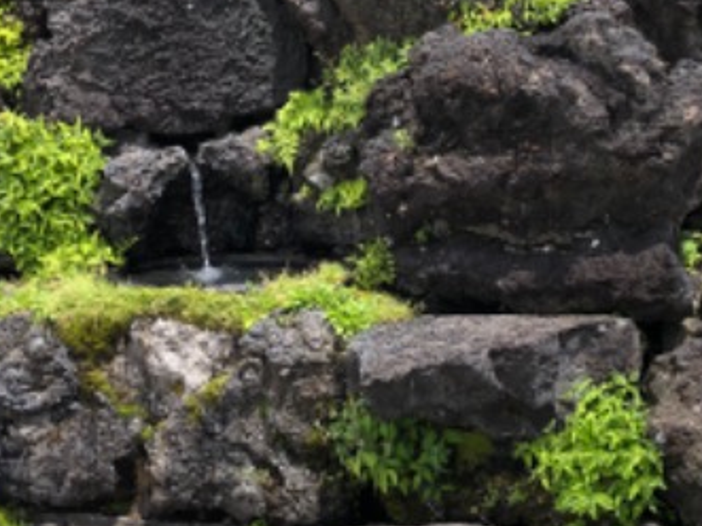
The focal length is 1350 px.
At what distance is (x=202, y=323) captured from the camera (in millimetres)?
6140

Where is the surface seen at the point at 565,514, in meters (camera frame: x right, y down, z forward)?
(0.82, 0.97, 5.11)

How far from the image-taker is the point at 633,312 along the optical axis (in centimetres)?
543

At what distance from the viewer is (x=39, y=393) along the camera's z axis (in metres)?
6.40

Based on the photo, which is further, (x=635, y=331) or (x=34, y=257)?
(x=34, y=257)

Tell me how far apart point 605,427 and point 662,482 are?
30cm

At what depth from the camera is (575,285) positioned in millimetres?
5410

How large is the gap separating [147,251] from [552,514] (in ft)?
11.0

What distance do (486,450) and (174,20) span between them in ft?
10.8

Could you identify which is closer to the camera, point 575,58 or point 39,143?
point 575,58

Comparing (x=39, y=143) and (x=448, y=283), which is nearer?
(x=448, y=283)

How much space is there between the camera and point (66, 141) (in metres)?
7.23

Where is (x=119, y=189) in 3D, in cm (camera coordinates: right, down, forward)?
(-119, -37, 715)

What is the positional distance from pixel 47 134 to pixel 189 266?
106 cm

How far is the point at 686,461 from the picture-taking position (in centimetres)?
486

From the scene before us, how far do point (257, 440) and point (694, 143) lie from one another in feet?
7.39

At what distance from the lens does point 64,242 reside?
7.14 metres

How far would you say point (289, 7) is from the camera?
7337mm

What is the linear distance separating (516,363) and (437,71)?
130 cm

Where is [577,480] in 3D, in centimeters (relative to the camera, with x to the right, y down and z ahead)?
(86, 82, 501)

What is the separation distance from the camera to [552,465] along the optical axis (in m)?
5.06
